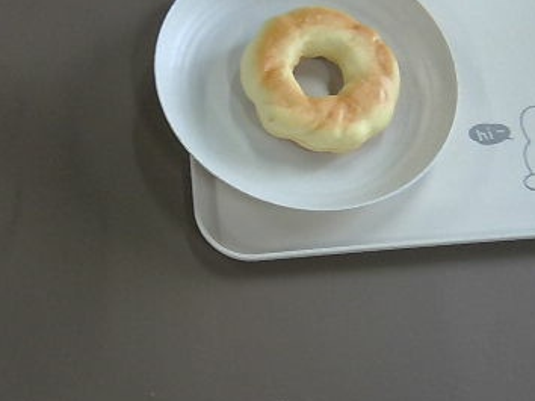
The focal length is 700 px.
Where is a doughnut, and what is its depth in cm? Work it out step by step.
Pixel: (336, 123)
Edges: (245, 48), (395, 108)
Span in pixels = sqrt((395 - 245)**2 + (108 - 48)**2) = 162 px
Actual span ~ 10.4 cm
Depth = focal length * actual span / span in pixels = 700 * 10.4 / 162 = 44.9 cm
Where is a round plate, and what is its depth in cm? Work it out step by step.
Pixel: (225, 6)
Edges: (159, 96), (454, 65)
Span in pixels = sqrt((454 - 159)**2 + (96 - 65)**2) = 297 px
Actual span ~ 20.7 cm
Depth = focal length * actual span / span in pixels = 700 * 20.7 / 297 = 48.8 cm
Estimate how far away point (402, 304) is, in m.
0.423
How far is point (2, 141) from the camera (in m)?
0.457
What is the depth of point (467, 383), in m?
0.406
